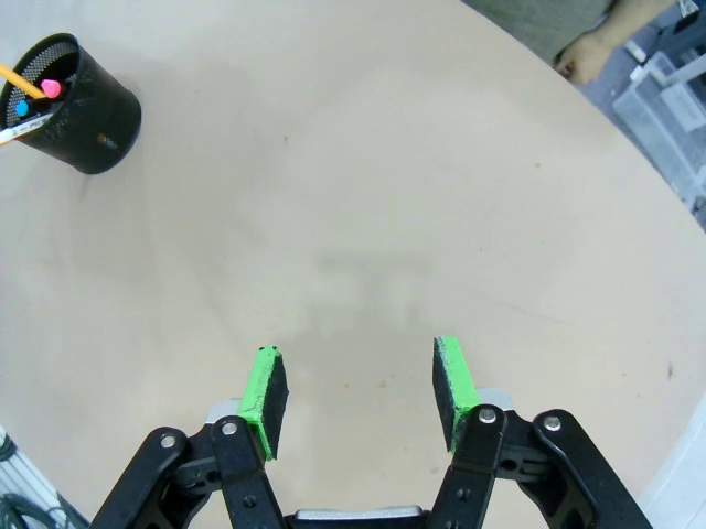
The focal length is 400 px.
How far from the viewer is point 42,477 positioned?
26.6 cm

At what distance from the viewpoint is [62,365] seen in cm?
27.2

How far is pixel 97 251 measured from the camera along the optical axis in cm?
27.6

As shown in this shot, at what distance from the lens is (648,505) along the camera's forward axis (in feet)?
0.94

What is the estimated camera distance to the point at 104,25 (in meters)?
0.28

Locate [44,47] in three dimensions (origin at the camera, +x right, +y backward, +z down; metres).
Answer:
(-0.219, -0.187, -0.159)

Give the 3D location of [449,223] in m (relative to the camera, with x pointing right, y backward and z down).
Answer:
(0.070, -0.285, -0.036)

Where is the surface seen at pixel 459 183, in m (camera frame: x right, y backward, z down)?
(0.079, -0.286, -0.066)

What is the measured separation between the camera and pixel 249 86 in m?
0.28

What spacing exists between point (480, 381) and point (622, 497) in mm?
219

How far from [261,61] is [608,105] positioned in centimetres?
148.9

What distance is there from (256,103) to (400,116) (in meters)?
0.11

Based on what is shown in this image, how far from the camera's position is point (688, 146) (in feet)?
3.97

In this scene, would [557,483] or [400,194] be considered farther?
[400,194]

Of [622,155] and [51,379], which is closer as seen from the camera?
[51,379]

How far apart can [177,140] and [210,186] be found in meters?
0.05

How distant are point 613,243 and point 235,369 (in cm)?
32.1

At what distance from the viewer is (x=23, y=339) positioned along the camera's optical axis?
10.67 inches

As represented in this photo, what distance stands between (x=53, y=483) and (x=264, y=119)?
389 millimetres

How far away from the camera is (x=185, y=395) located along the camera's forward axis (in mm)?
275

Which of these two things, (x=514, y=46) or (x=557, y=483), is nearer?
(x=557, y=483)
